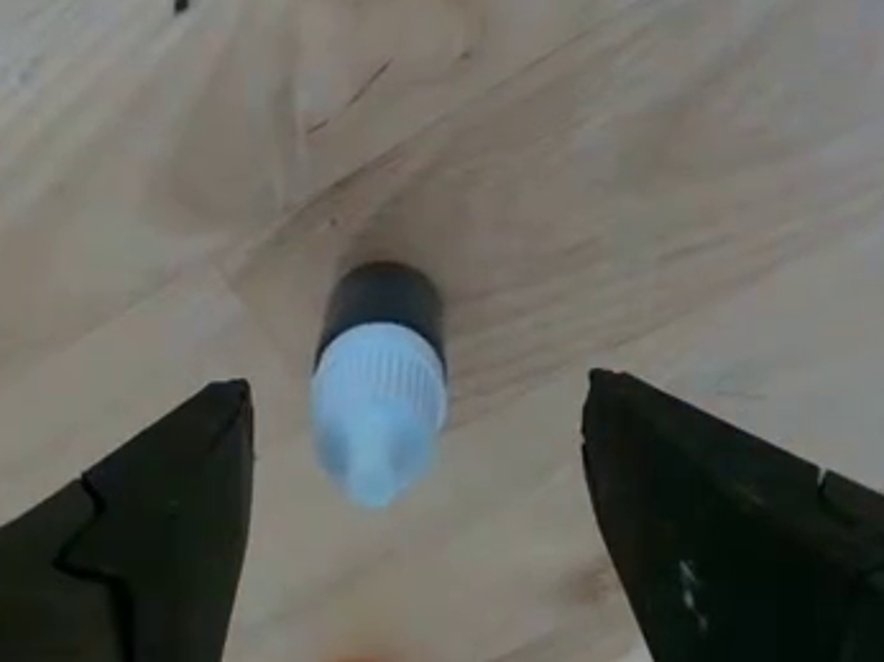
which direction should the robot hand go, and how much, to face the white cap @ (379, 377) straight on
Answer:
Left 0.004 metres / up 0.004 metres
